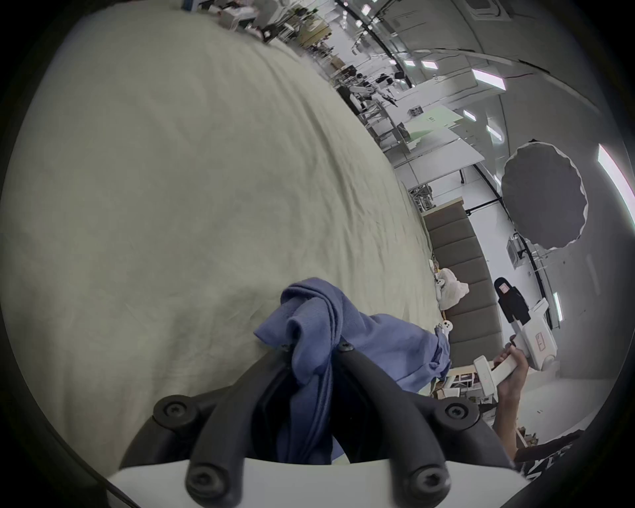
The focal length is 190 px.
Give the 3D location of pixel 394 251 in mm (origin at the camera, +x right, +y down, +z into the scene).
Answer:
(197, -6, 460)

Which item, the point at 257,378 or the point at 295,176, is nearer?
the point at 257,378

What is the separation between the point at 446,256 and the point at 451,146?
2843mm

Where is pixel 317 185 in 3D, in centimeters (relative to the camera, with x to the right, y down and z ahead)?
(0.0, -10.3, 26.8)

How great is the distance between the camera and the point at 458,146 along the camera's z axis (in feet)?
7.556

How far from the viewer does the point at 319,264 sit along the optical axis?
216 millimetres

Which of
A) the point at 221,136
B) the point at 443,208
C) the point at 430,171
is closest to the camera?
the point at 221,136

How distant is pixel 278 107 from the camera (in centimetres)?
25.6

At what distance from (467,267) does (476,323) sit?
0.352 meters

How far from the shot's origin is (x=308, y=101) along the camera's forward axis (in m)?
0.375

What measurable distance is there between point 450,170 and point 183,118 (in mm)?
3229

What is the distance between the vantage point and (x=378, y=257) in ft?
1.186

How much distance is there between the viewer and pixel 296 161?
242 mm

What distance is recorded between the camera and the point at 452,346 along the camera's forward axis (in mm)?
794

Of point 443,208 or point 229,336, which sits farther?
point 443,208

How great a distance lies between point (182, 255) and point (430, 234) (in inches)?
56.72

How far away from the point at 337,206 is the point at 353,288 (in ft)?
0.431

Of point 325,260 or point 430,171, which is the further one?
point 430,171

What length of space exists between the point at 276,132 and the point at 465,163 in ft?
10.458

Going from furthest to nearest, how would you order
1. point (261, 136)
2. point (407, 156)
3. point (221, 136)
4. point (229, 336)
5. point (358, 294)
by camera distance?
1. point (407, 156)
2. point (358, 294)
3. point (261, 136)
4. point (221, 136)
5. point (229, 336)

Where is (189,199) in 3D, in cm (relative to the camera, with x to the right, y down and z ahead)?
(-9.5, -4.1, 11.5)

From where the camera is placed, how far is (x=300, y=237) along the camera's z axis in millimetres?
203

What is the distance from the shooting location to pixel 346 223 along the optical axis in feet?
0.982
